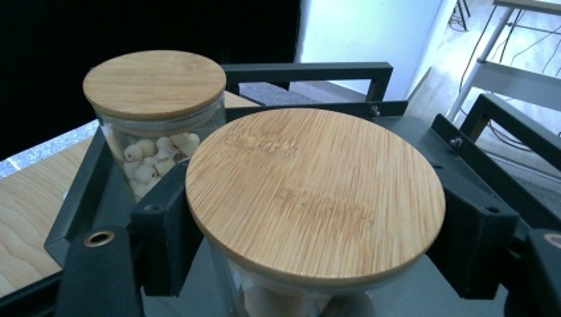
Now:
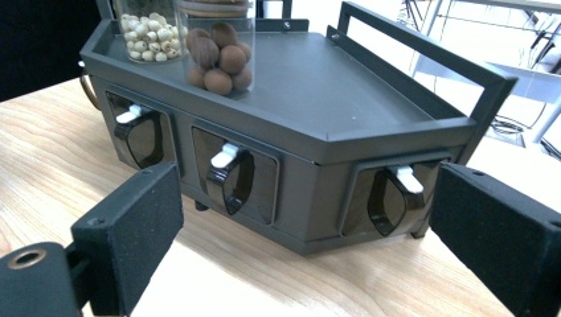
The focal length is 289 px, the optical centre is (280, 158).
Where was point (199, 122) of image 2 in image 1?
out of view
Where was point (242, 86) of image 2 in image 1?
out of view
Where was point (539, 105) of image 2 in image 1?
out of view
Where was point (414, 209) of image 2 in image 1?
out of view
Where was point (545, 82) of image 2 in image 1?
out of view
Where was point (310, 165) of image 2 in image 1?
out of view
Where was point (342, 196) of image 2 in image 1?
out of view
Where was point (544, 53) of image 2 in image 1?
out of view
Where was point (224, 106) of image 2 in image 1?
out of view
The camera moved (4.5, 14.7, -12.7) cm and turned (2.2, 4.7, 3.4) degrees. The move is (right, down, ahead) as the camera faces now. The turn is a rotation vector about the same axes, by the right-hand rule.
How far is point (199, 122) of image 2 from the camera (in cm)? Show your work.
Same point in image 1: out of view, so can't triangulate
Depth by eye ≈ 19.7 cm
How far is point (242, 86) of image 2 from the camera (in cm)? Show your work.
Same point in image 1: out of view, so can't triangulate
Depth by eye ≈ 22.0 cm
